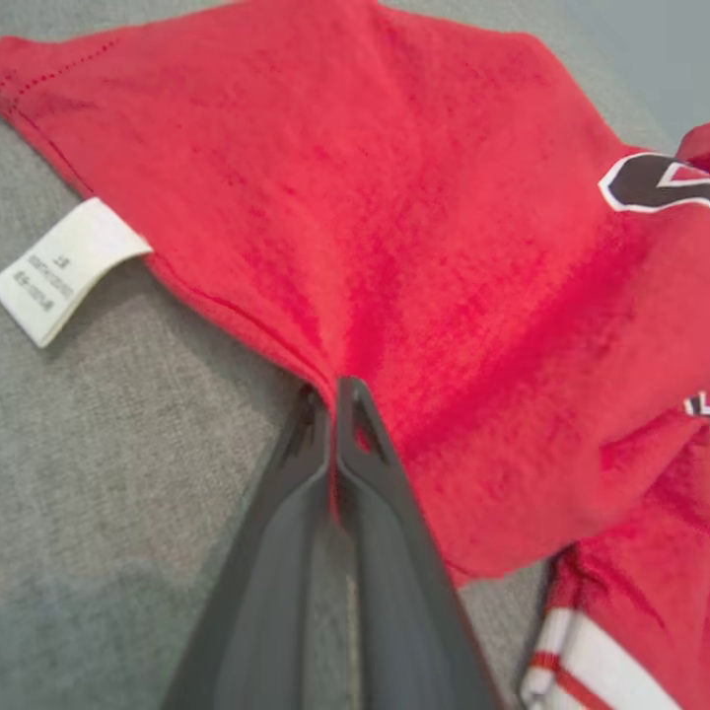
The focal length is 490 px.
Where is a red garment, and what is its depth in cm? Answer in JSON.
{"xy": [390, 200], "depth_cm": 13.7}
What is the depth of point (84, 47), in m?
0.140
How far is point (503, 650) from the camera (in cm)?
10.7
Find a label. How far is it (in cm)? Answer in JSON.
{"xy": [40, 289], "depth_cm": 11.2}
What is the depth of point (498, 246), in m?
0.133
